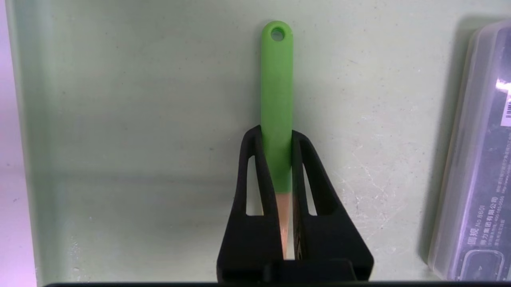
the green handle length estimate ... 0.076 m.
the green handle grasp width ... 0.014 m.
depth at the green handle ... 0.111 m.
